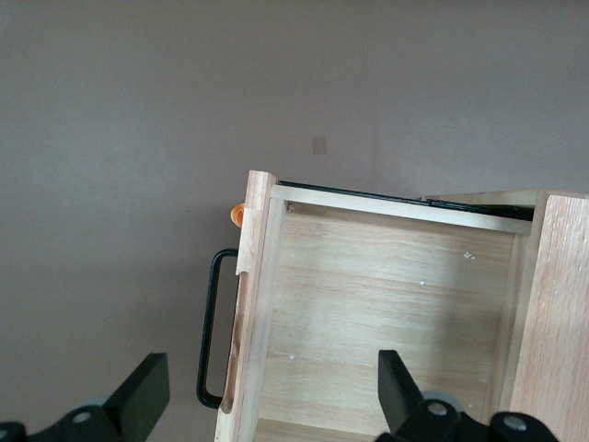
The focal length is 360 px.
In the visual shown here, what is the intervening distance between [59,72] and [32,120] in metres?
0.095

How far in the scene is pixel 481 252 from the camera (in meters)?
0.398

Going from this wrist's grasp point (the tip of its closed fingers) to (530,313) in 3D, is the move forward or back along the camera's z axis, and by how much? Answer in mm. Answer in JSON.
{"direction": "forward", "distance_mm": 121}

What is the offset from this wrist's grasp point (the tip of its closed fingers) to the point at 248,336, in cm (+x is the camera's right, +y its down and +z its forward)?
(-3.2, 4.6, 15.5)

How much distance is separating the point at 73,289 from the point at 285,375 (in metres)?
0.447

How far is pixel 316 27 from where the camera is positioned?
59.1 centimetres

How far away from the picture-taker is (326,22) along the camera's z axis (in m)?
0.590

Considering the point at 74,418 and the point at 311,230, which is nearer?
the point at 74,418

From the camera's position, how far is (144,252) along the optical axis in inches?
24.59

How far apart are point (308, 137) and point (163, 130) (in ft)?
0.817

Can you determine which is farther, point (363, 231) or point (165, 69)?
point (165, 69)

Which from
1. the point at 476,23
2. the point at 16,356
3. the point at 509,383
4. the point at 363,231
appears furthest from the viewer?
the point at 16,356

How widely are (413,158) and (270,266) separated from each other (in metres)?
0.374

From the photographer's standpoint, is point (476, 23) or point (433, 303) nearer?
point (433, 303)

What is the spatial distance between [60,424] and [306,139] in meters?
0.549

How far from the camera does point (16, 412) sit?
654 millimetres

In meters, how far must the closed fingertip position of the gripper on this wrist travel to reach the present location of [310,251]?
0.242

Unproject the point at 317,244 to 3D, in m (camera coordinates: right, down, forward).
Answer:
(0.023, 0.020, 0.402)

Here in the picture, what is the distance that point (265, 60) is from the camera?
597mm

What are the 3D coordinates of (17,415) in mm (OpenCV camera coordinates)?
(-513, 346, 654)

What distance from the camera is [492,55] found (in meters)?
0.587

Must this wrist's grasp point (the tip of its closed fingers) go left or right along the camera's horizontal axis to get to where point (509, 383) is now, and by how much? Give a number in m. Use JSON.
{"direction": "right", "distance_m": 0.189}

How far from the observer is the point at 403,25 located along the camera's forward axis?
0.587 metres

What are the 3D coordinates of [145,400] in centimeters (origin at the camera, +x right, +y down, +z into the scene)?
(-5.3, 6.1, 12.5)

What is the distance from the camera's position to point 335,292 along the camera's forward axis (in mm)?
407

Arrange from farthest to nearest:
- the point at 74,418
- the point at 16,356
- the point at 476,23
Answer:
the point at 16,356, the point at 476,23, the point at 74,418

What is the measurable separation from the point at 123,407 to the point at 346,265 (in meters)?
0.313
